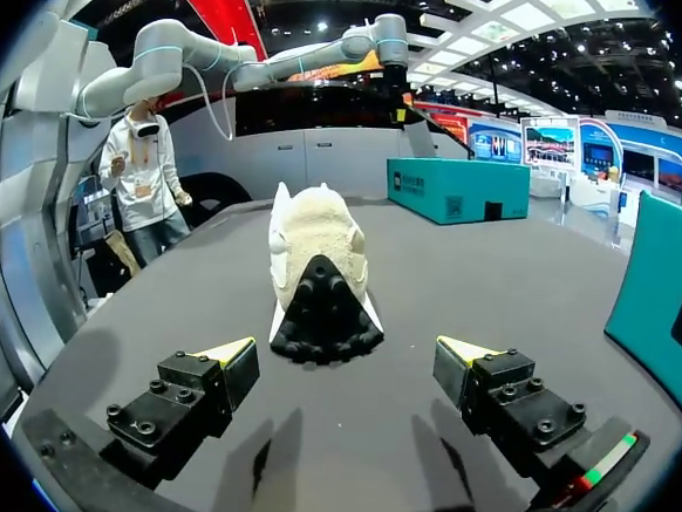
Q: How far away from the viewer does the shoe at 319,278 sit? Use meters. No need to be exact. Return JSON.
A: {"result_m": 0.15}
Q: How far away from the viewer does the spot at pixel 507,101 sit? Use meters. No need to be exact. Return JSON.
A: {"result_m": 4.80}
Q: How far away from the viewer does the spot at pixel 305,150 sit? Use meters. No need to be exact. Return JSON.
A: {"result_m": 2.46}
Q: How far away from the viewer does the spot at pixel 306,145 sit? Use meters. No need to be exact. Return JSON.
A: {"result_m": 2.45}
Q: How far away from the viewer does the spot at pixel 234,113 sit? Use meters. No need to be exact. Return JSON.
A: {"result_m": 2.22}
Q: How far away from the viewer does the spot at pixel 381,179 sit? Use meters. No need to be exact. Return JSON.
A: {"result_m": 2.73}
